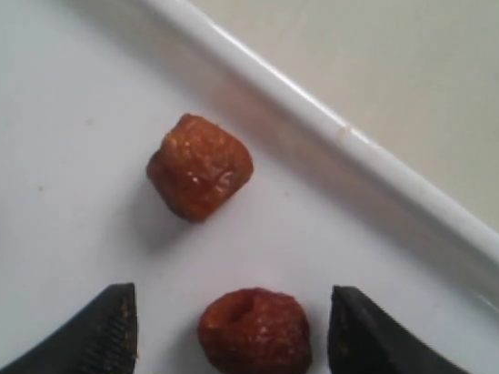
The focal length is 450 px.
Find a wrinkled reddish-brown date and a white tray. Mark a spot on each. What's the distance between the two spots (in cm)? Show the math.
Wrinkled reddish-brown date: at (254, 329), depth ~ 10.8 cm
White tray: at (64, 91), depth ~ 11.9 cm
Difference in the image plane ~ 7.8 cm
Depth difference = 11.9 - 10.8 = 1.1 cm
Total distance = sqrt(difference in the image plane**2 + depth difference**2) = sqrt(7.8**2 + 1.1**2) = 7.9 cm
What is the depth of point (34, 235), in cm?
12.4
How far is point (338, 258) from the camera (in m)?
0.127
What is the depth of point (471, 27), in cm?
12.0
